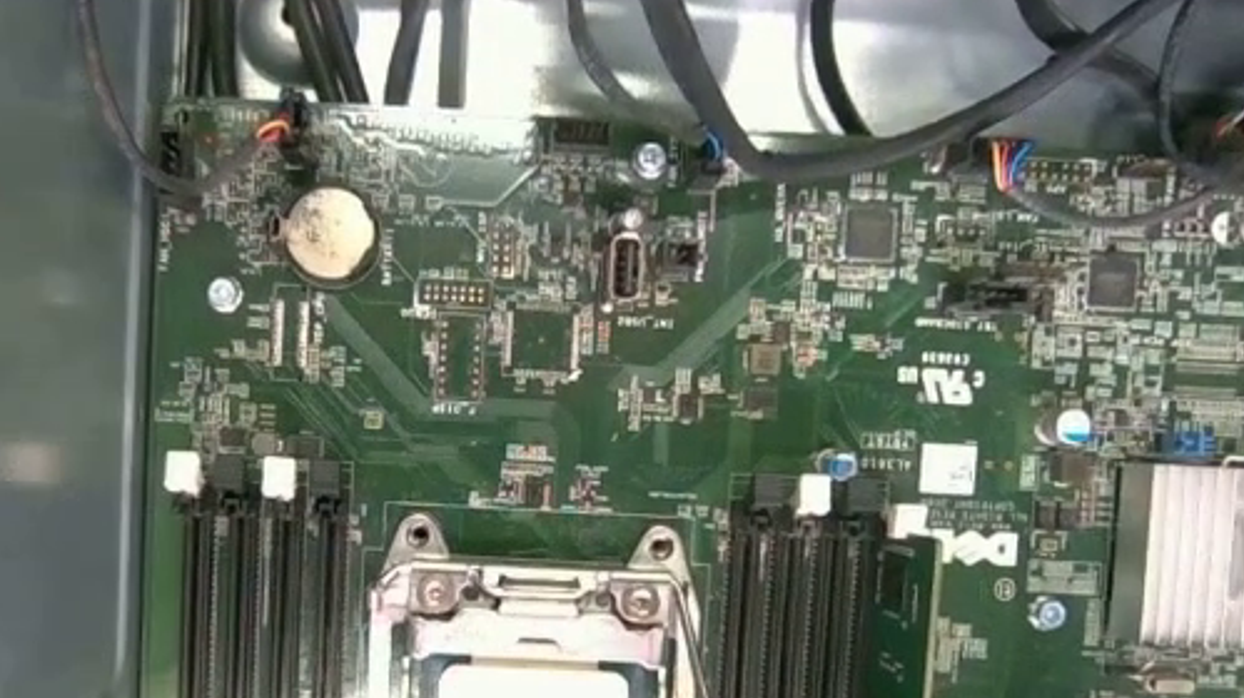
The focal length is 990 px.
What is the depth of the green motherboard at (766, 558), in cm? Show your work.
Actual span ≈ 22.7 cm
Edges: (148, 558), (1110, 558)
Span in the image = 1110 - 148 = 962 px
Distance = focal length · actual span / span in the image = 990 · 22.7 / 962 = 23.4 cm
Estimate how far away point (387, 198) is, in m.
0.23
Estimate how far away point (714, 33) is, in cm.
23.7
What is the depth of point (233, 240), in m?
0.23
